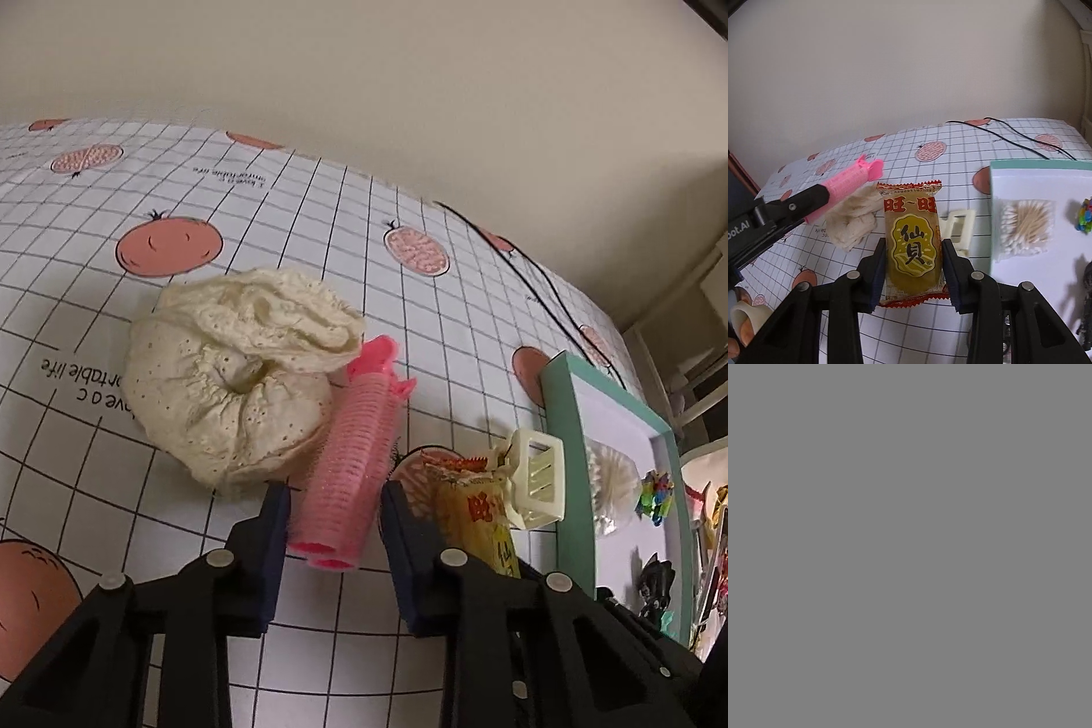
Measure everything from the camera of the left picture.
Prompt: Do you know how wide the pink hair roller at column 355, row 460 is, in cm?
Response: around 2.6 cm

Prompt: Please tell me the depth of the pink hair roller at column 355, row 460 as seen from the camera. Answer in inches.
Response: around 4.9 in

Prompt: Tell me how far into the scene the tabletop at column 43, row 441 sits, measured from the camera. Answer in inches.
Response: around 4.6 in

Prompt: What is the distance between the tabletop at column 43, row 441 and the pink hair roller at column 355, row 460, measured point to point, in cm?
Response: around 13.3 cm

